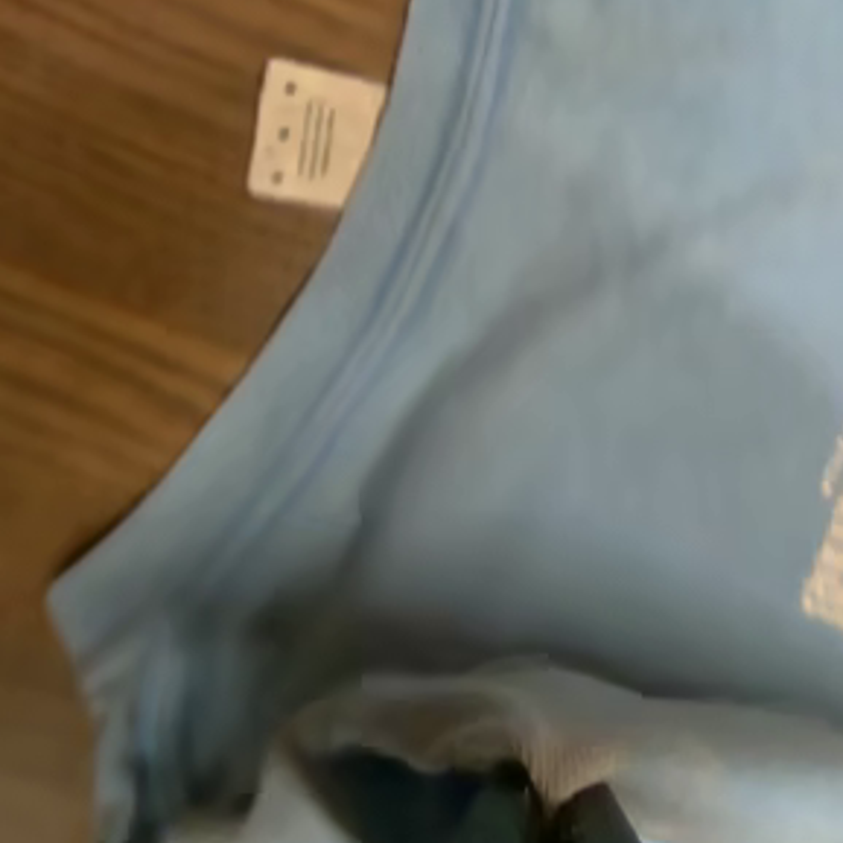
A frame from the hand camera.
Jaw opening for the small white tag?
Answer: Close to 21 mm.
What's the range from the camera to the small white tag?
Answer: 190 mm or so.
